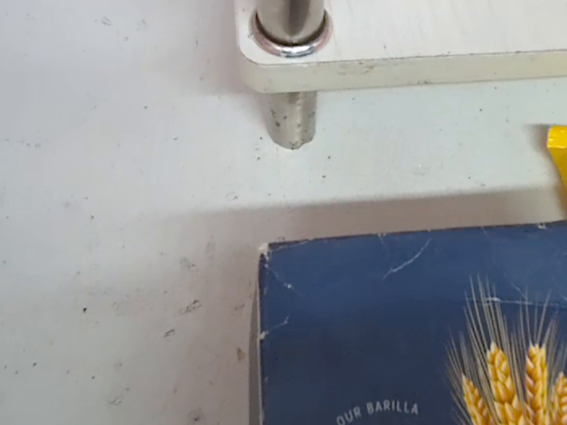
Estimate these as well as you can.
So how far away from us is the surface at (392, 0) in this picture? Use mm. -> 235 millimetres
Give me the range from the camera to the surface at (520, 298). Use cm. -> 17.5 centimetres
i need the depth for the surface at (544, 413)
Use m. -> 0.160 metres
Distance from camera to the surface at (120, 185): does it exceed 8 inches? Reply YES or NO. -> YES
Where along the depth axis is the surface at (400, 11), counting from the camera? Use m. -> 0.232 metres
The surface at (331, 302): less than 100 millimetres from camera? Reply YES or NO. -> NO
